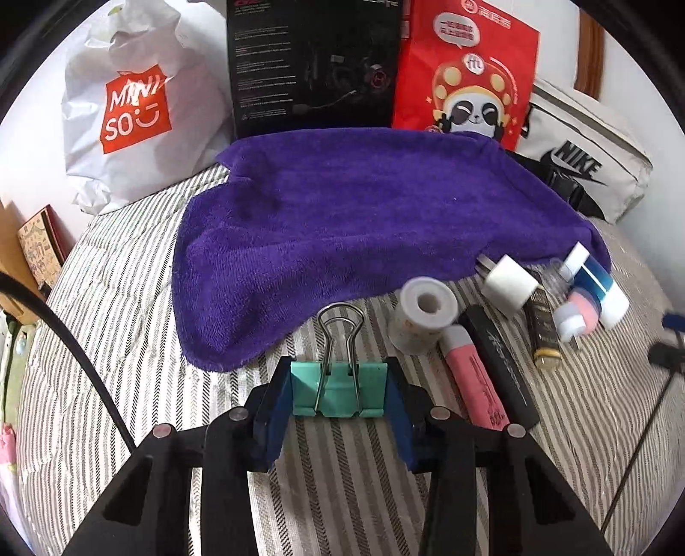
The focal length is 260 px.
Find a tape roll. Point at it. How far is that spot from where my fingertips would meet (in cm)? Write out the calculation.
Where the fingertips would meet: at (337, 364), depth ≈ 13.1 cm
Tape roll: at (427, 307), depth ≈ 12.2 cm
Forward = object depth − fingertip depth = 12.2 − 13.1 = -0.9 cm
Right of the fingertips ≈ 4.3 cm
Down from the fingertips ≈ -2.9 cm
Distance = √(forward² + right² + down²) = √((-0.9)² + 4.3² + (-2.9)²) = 5.3 cm
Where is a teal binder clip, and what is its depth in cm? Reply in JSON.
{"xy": [332, 388], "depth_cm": 10.8}
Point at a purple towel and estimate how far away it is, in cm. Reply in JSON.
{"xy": [317, 217], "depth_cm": 19.5}
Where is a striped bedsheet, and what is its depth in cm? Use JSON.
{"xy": [338, 491], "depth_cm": 9.0}
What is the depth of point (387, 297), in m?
0.154
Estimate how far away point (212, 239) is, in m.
0.125
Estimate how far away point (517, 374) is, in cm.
11.1
